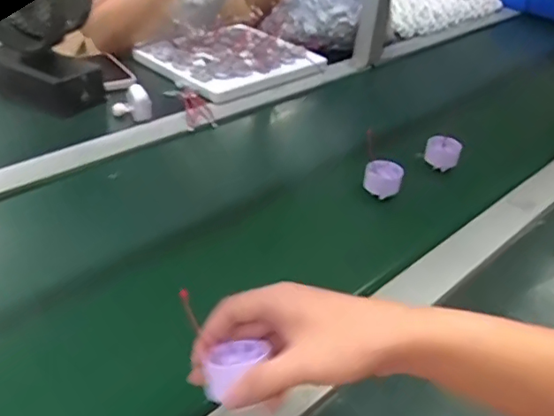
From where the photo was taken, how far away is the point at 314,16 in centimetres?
103.0

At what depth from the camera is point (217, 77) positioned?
3.068 ft

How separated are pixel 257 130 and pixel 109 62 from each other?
0.928ft

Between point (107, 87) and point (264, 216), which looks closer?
point (107, 87)

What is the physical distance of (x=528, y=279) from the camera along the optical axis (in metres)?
0.800

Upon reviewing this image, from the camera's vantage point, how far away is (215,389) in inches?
15.25

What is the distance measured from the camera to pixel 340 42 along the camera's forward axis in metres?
1.044

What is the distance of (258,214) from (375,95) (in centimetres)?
34.8

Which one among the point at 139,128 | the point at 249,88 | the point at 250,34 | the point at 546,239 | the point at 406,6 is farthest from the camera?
the point at 406,6

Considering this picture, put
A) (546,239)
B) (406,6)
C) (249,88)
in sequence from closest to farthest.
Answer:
1. (546,239)
2. (249,88)
3. (406,6)

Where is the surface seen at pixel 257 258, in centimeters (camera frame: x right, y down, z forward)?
(-3.8, 9.7, 109.2)

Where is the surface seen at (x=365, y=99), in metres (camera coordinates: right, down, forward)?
(0.182, -0.222, 1.157)

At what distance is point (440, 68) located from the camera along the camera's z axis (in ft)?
3.859

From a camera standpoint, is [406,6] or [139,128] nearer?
[139,128]

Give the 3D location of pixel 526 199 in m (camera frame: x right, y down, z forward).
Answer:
(0.334, -0.011, 0.757)

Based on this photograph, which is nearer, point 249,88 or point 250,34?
point 249,88

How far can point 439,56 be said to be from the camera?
1.164m

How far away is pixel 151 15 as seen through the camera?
0.936m

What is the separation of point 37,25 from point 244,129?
37.2 cm

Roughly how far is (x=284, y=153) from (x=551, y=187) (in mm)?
473

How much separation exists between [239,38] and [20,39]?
40.2cm

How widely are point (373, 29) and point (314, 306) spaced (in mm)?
755

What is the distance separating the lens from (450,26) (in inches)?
47.71
